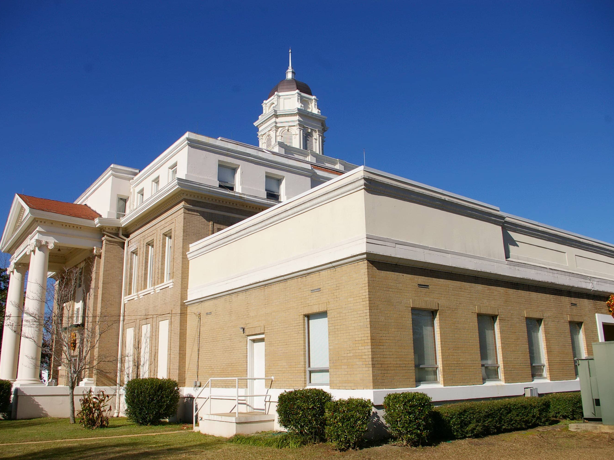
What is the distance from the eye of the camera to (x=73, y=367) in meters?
24.7

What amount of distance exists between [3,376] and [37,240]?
816cm

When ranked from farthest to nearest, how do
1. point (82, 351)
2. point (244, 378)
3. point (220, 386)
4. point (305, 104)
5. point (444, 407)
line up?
point (305, 104)
point (82, 351)
point (220, 386)
point (244, 378)
point (444, 407)

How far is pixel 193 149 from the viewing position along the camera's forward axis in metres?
24.0

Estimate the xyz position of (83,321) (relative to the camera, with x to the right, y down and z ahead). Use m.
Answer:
(-11.89, 4.86, 29.20)

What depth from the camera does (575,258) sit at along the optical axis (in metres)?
22.1

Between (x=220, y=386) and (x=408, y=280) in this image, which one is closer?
(x=408, y=280)

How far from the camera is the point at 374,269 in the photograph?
46.5ft

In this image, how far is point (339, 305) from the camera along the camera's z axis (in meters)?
14.6

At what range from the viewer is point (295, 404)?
13.4m

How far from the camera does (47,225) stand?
88.4ft

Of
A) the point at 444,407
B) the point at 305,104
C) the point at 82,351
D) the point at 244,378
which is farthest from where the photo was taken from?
the point at 305,104

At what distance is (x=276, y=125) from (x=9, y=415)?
33.1 m

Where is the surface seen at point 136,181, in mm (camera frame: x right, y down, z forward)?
(-8930, -2533, 28825)

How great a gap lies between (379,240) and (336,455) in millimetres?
5353

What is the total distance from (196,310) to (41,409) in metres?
10.0

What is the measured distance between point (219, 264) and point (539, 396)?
1158cm

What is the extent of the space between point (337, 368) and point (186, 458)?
432 centimetres

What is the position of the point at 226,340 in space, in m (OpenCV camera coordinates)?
(-2.83, 3.86, 19.29)

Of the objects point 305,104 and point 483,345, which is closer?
point 483,345

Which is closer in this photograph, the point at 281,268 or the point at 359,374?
the point at 359,374

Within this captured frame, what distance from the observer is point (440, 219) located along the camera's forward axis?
16.6 metres

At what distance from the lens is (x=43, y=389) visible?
82.8 ft
